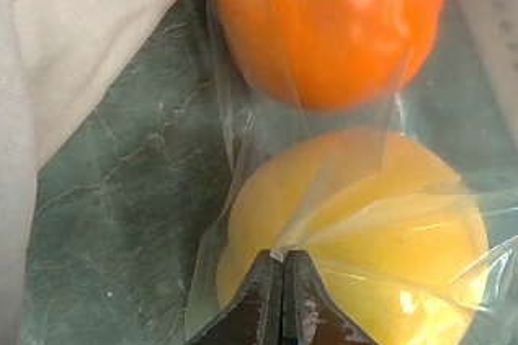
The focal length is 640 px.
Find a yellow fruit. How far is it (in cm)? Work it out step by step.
Location: (386, 221)
Edges: (241, 193), (483, 281)
Apparent span = sqrt((483 - 241)^2 + (281 - 193)^2) = 258 px
Actual span ≈ 7.1 cm
Depth = focal length * actual span / apparent span = 640 * 7.1 / 258 = 17.6 cm
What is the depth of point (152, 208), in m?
0.185
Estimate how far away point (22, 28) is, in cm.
12.9
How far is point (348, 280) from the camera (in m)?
0.158
